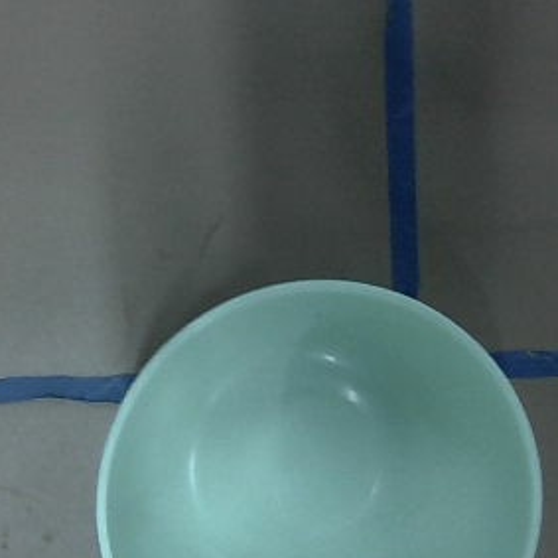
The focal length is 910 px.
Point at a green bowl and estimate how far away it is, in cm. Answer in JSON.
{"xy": [318, 491], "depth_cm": 32.3}
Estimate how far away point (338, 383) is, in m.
0.318
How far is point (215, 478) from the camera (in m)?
0.314
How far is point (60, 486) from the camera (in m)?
0.318
